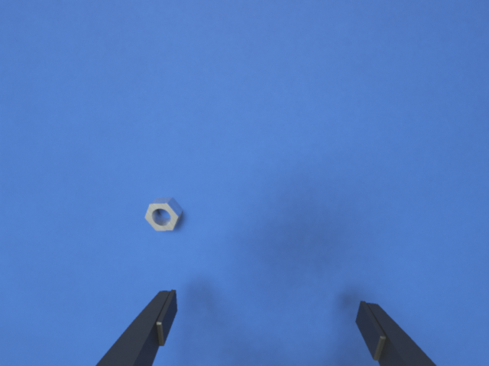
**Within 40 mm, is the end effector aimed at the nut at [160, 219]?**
no

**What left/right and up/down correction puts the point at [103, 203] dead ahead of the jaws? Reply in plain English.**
The in-plane displacement between the gripper axis and the point at [103, 203] amounts to 92 mm left and 37 mm up.

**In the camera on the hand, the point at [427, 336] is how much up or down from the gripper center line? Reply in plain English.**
According to the wrist camera, the point at [427, 336] sits relative to the claw's center line at 50 mm down.

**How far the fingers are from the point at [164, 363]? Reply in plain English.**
The distance from the fingertips to the point at [164, 363] is 127 mm.

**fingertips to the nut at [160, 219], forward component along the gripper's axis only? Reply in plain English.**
In the gripper's forward direction, the gap from the tips to the nut at [160, 219] measures 27 mm.

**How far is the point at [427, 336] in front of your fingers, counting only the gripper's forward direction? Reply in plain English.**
The remaining forward travel before the fingers are even with the point at [427, 336] is 28 mm.

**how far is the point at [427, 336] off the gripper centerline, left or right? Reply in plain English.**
The left/right gap between the gripper fingers and the point at [427, 336] measures 105 mm right.

